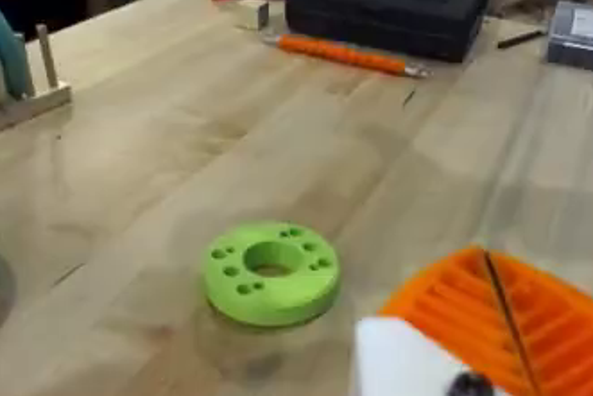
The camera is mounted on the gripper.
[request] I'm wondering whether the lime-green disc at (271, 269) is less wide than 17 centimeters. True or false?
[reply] true
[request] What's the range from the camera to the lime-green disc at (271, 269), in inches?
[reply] 17.2 inches or so.
